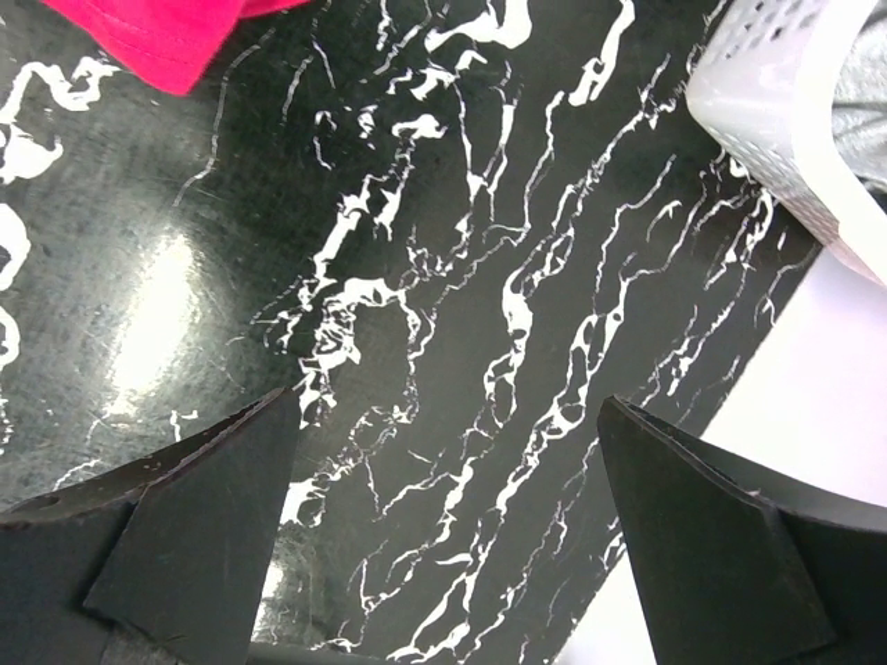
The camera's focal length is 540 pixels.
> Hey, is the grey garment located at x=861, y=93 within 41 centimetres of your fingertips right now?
Yep
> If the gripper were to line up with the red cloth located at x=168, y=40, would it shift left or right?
Left
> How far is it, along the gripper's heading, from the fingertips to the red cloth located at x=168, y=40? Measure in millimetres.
About 107 millimetres
